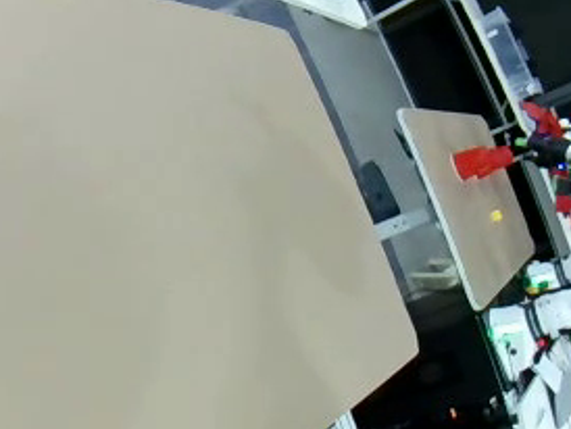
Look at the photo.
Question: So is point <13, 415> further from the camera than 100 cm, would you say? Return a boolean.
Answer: false

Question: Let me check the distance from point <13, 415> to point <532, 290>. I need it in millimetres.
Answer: roughly 2378 mm

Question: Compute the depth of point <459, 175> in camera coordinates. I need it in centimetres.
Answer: Approximately 231.7 cm.

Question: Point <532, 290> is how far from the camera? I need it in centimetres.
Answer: Estimated at 263.0 cm.

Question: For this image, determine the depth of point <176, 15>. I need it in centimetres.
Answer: Roughly 99.4 cm from the viewpoint.

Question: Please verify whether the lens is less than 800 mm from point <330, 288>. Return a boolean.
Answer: false

